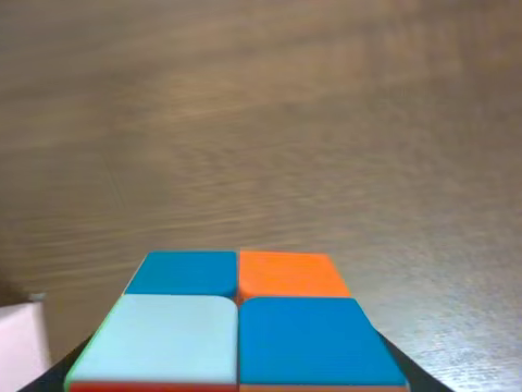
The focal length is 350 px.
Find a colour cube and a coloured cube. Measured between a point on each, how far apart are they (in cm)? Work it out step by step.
Colour cube: pixel (166, 347), depth ≈ 6.3 cm
Coloured cube: pixel (311, 347), depth ≈ 6.4 cm
Offset in the image plane ≈ 2.6 cm
Depth offset = 6.4 - 6.3 = 0.1 cm
Straight-line distance = √(offset in the image plane² + depth offset²) = √(2.6² + 0.1²) = 2.6 cm
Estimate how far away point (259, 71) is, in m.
0.244
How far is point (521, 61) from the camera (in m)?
0.232
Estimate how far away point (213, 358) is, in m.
0.061
